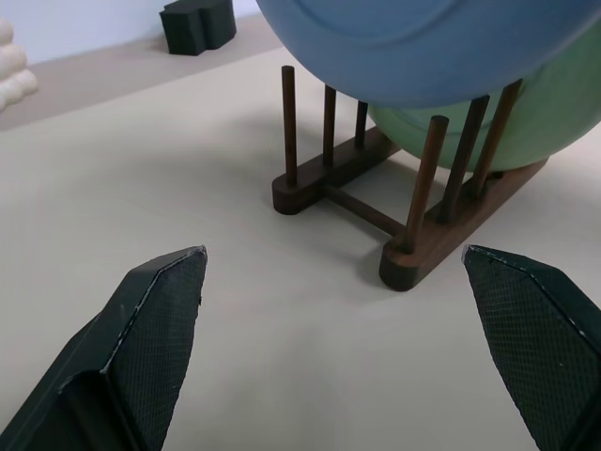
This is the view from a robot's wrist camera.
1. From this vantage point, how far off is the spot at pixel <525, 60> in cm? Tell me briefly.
Depth: 13.0 centimetres.
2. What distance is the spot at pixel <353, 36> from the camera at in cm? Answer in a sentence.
The spot at pixel <353, 36> sits about 15.6 centimetres away.
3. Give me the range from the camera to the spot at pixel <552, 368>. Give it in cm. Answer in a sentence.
I'd estimate 6.7 centimetres.
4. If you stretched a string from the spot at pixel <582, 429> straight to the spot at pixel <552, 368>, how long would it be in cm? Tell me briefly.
Estimated: 1.0 centimetres.
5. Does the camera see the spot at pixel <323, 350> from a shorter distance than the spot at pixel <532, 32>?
no
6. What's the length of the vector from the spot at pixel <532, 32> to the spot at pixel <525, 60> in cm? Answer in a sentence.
The distance is about 1.1 centimetres.
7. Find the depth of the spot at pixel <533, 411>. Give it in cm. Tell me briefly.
7.3 centimetres, roughly.
